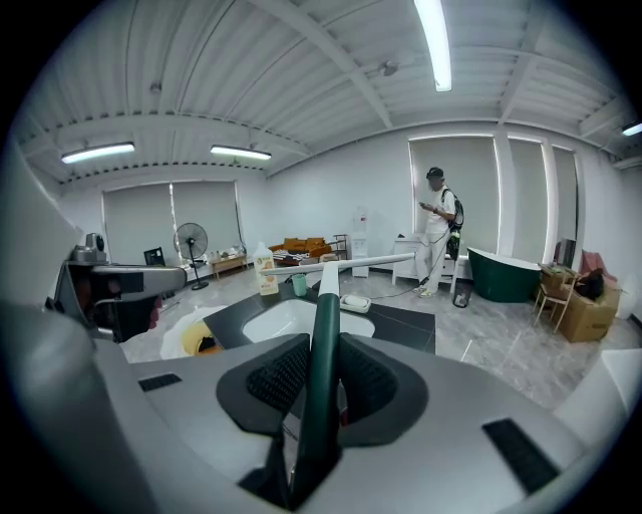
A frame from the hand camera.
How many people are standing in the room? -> One person
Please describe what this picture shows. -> A wide-angle view from a gripper holding a green and white tool over a dark counter with a white sink, in a bright room where a person in white clothes and a dark cap stands near a green bathtub.
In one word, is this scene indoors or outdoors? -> Indoors
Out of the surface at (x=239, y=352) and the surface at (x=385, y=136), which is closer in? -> the surface at (x=239, y=352)
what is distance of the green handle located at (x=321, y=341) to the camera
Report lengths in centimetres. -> 10 cm
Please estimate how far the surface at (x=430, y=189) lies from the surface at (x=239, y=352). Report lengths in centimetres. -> 242 cm
